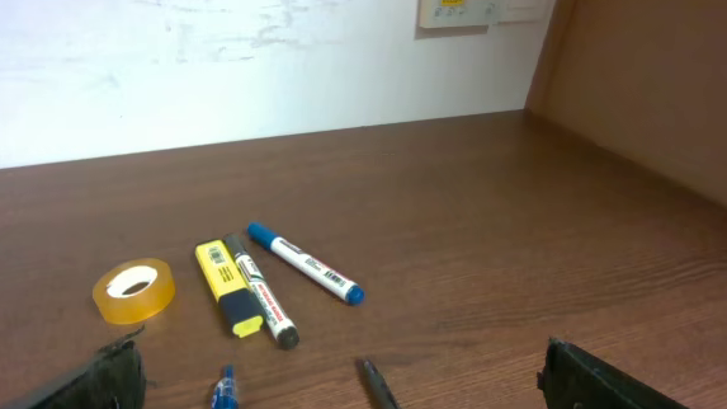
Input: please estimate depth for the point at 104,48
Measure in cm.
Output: 47.9
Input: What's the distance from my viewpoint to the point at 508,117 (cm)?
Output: 71.6
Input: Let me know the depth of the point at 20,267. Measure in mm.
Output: 348
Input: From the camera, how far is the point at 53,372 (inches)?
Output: 10.3
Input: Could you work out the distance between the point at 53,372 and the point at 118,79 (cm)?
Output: 37.3
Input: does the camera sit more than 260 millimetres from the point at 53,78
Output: yes
